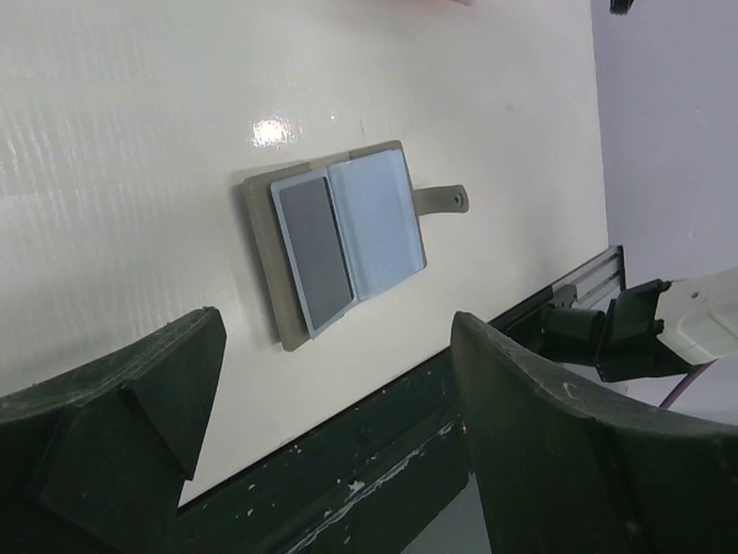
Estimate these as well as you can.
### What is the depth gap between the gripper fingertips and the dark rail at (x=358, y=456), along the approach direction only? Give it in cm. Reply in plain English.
Measured along the approach axis, the fingertips are short of the dark rail at (x=358, y=456) by 2.8 centimeters.

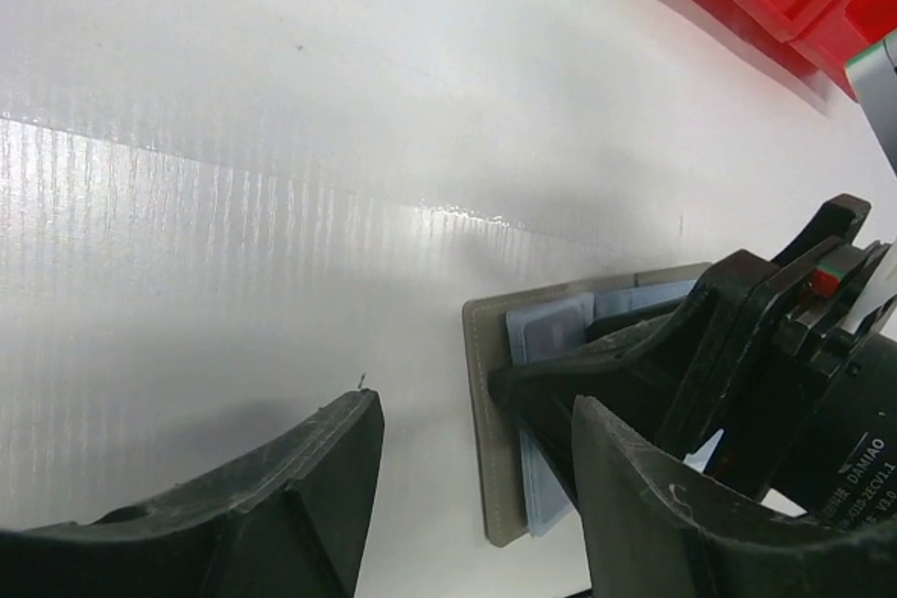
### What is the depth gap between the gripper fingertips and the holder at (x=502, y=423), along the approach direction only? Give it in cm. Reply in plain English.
Measured along the approach axis, the fingertips are short of the holder at (x=502, y=423) by 4.8 centimeters.

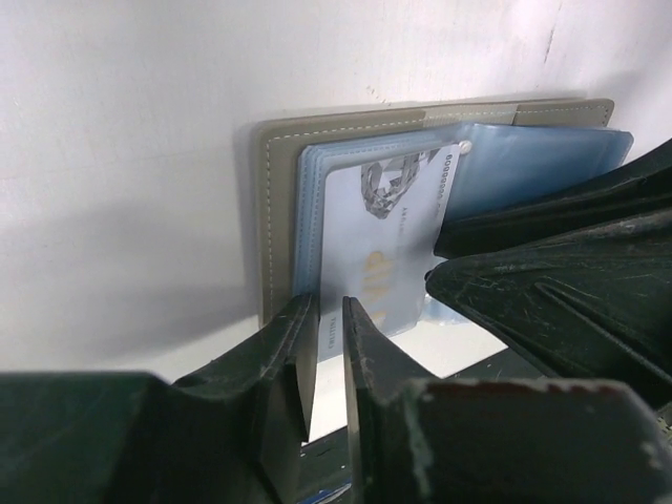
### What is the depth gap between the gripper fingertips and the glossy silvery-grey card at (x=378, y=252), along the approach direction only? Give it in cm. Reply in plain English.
Measured along the approach axis, the fingertips are short of the glossy silvery-grey card at (x=378, y=252) by 1.4 centimeters.

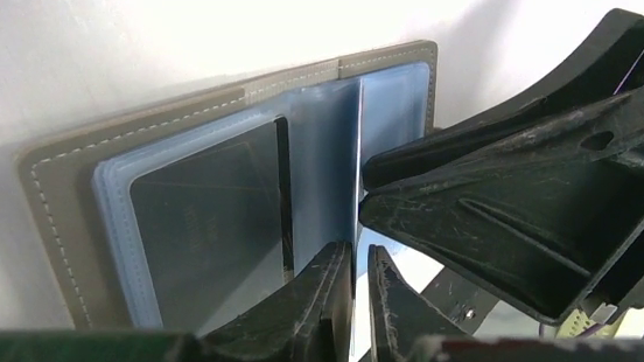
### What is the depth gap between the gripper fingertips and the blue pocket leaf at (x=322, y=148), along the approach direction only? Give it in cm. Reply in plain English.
Measured along the approach axis, the fingertips are short of the blue pocket leaf at (x=322, y=148) by 3.4 centimeters.

